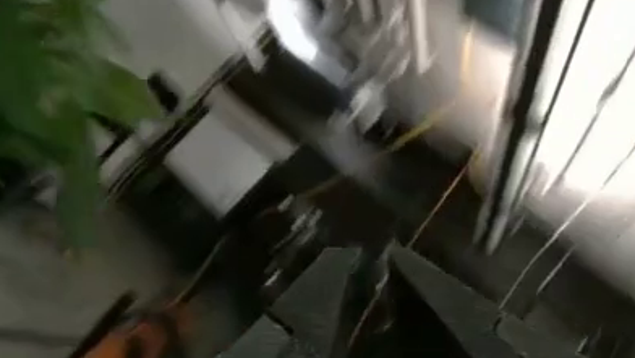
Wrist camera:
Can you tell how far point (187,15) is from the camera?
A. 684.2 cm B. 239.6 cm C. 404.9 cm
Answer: C
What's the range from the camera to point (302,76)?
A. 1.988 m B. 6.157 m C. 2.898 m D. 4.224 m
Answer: D
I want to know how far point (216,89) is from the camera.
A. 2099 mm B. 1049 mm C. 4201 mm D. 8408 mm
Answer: C
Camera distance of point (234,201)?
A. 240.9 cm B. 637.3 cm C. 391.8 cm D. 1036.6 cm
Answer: C
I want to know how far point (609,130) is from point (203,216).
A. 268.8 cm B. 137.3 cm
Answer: A
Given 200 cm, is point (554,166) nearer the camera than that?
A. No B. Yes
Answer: A
